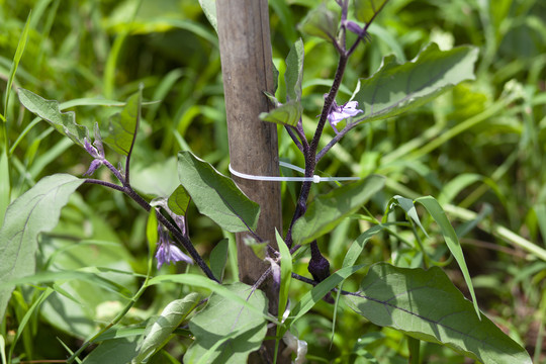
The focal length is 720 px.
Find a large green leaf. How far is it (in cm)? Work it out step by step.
Pixel: (413, 81)
Edge pixels: (352, 119), (477, 53)
Size in pixels = √((477 - 352)² + (119 - 53)²) = 141 px
Actual size ≈ 11.0 cm
Distance = focal length × actual size / size in pixels = 720 × 11.0 / 141 = 56.2 cm
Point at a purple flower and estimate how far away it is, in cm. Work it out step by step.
Pixel: (169, 250)
Edge pixels: (158, 226), (188, 263)
Size in pixels = √((188 - 158)² + (263 - 226)²) = 48 px
Actual size ≈ 4.1 cm
Distance = focal length × actual size / size in pixels = 720 × 4.1 / 48 = 61.5 cm
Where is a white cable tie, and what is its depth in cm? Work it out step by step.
Pixel: (290, 178)
Edge pixels: (230, 171), (359, 178)
Size in pixels = √((359 - 230)² + (178 - 171)²) = 129 px
Actual size ≈ 10.7 cm
Distance = focal length × actual size / size in pixels = 720 × 10.7 / 129 = 59.7 cm
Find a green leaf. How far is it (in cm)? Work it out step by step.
Pixel: (210, 286)
Edge pixels: (154, 277), (275, 320)
Size in pixels = √((275 - 154)² + (320 - 277)²) = 128 px
Actual size ≈ 10.0 cm
Distance = focal length × actual size / size in pixels = 720 × 10.0 / 128 = 56.2 cm
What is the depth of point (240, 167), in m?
0.622
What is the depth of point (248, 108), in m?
0.603
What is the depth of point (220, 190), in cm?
59.6
